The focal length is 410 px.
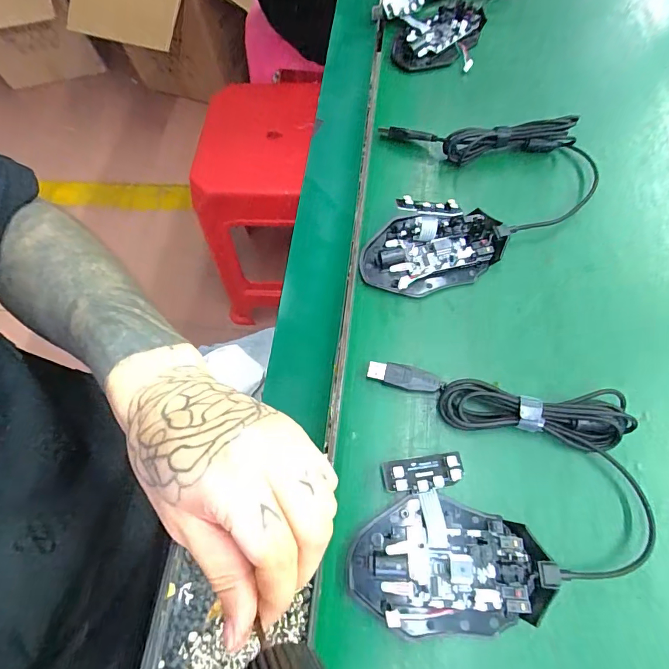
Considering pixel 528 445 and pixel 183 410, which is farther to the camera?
pixel 528 445

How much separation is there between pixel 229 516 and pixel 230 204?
28.21 inches

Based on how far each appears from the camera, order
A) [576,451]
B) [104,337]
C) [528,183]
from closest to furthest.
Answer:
[104,337] < [576,451] < [528,183]

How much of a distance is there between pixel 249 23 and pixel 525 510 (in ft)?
4.29

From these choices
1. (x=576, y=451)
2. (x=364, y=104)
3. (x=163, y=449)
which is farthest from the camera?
(x=364, y=104)

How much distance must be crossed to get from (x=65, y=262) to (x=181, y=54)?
4.973 ft

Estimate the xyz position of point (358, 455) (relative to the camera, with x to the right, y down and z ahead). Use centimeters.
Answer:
(1.7, 8.5, 28.6)

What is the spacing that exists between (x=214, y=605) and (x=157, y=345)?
15.5 centimetres

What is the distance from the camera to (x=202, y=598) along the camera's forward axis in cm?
24.0

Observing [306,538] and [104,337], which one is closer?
[306,538]

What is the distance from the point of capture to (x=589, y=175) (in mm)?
370

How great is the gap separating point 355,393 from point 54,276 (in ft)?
0.70

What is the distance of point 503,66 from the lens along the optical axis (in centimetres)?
44.6

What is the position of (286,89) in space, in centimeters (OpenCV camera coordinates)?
(-10.4, -53.4, 89.4)

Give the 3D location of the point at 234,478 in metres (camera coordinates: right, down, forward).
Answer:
(-0.040, 0.058, 0.164)

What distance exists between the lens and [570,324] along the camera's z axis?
0.32 meters

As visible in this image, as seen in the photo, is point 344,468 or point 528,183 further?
point 528,183

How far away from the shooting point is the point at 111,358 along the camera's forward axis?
0.727ft

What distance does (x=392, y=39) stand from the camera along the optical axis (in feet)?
1.52

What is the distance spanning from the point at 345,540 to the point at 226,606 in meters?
0.10

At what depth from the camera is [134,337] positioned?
232mm

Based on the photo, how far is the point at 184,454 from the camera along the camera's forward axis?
172 mm

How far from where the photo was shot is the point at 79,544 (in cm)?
27.3
